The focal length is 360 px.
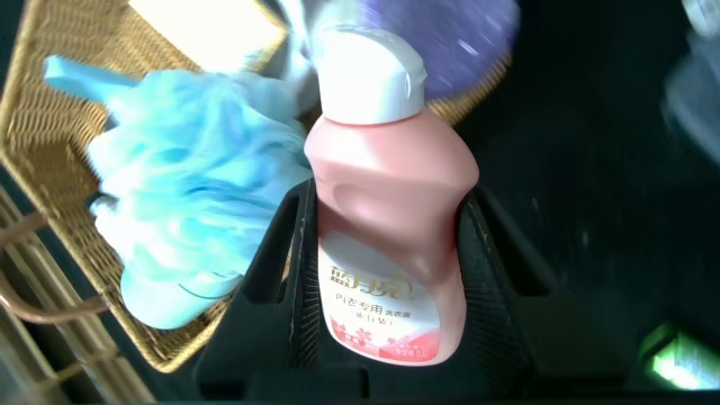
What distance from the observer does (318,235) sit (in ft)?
0.376

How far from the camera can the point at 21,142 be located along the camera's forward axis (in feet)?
1.236

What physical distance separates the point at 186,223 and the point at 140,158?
4.3 cm

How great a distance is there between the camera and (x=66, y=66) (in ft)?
0.677

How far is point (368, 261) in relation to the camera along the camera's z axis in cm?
11.1

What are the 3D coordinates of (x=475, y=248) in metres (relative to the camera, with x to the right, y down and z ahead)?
(0.032, 0.012, 0.095)

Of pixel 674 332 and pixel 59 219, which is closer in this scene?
pixel 674 332

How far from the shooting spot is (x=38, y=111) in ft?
1.204

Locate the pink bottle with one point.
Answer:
[388, 225]

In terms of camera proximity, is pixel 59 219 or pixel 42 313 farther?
pixel 59 219

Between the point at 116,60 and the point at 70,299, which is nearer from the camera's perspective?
the point at 116,60

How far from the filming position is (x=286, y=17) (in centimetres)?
26.4

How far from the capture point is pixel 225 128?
20.0cm

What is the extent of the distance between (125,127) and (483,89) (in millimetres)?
212

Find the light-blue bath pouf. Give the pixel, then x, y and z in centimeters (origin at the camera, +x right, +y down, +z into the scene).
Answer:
(180,191), at (-9.6, -0.5, 20.1)

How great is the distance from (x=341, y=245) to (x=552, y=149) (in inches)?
6.92

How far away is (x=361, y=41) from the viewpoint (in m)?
0.090

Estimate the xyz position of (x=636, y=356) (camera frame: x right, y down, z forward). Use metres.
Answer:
(0.177, 0.097, 0.224)

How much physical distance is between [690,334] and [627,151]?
0.114 meters
